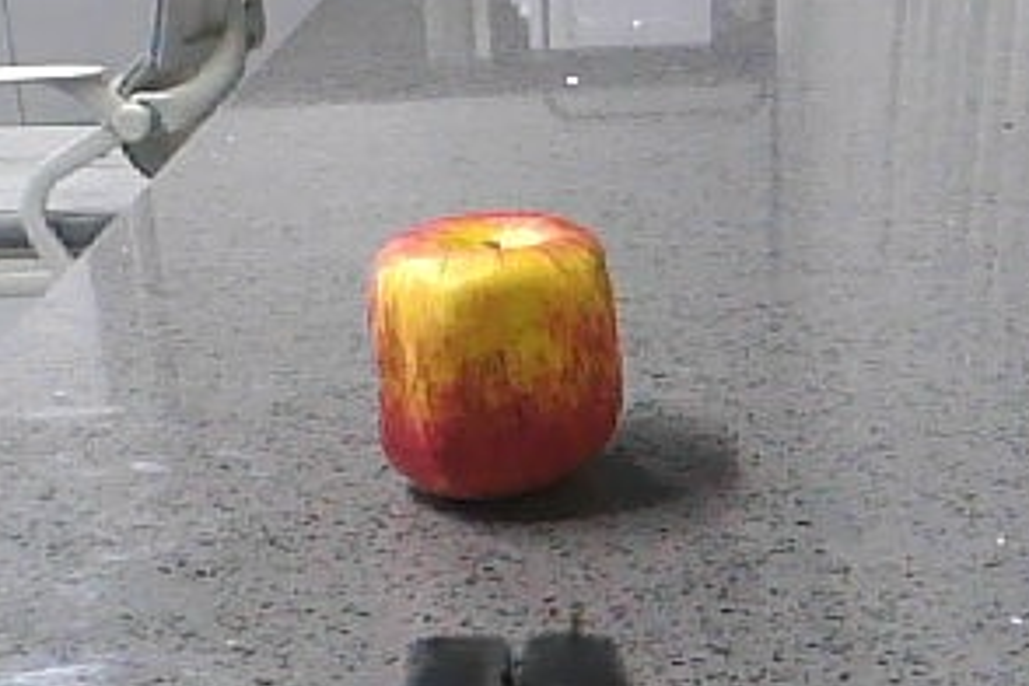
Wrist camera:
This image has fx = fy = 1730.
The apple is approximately 6.0 cm in width.
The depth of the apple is 41.8 cm.
